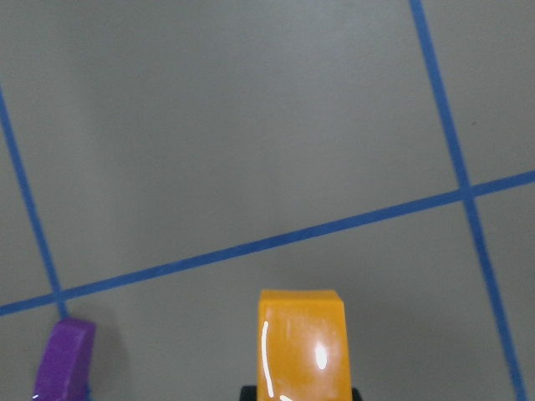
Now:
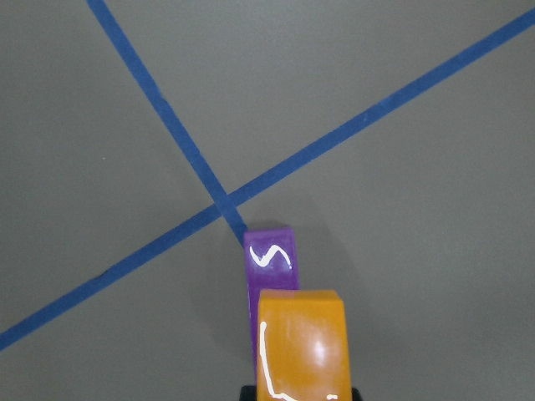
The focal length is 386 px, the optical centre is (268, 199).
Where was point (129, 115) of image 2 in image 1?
[15, 220]
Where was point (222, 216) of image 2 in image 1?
[55, 303]
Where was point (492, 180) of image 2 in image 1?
[236, 339]
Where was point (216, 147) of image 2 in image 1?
[62, 257]
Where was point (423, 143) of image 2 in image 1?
[196, 298]
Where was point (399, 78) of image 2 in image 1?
[192, 250]
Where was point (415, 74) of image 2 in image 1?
[203, 251]
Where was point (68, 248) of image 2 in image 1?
out of view
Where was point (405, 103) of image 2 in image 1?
[191, 268]
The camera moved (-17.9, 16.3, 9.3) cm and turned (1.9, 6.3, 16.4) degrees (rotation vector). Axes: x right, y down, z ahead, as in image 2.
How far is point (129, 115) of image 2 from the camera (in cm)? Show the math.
Same point in image 1: (15, 220)
Lens distortion: small
With the camera's turn undone = (15, 220) rotated by (-1.9, -6.3, -16.4) degrees = (-32, 318)
Shift in y = 318 - 115 = 203 px
Pixels from centre = 318 - 199 = 119 px
Depth = (focal length * move down - pixels from centre * move ahead) / shift = (386 * 16.3 - 119 * 9.3) / 203 = (6291.8 - 1106.7) / 203 = 5185.1 / 203 = 25.5 cm
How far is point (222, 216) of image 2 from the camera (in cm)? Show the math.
Same point in image 1: (55, 303)
Lens distortion: small
With the camera's turn undone = (55, 303) rotated by (-1.9, -6.3, -16.4) degrees = (38, 391)
Shift in x = 38 - 222 = -184 px
Pixels from centre = 38 - 268 = -230 px
Depth = (focal length * move right - pixels from centre * move ahead) / shift = (386 * (-17.9) - (-230) * 9.3) / (-184) = (-6909.4 - (-2139)) / (-184) = -4770.4 / (-184) = 25.9 cm
